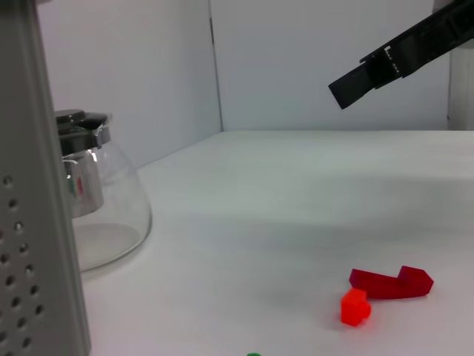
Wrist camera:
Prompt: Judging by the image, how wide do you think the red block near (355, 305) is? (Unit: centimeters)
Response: About 2 centimeters

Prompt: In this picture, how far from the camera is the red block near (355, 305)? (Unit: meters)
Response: About 0.26 meters

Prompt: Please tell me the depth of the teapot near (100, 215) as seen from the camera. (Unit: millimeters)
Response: About 364 millimeters

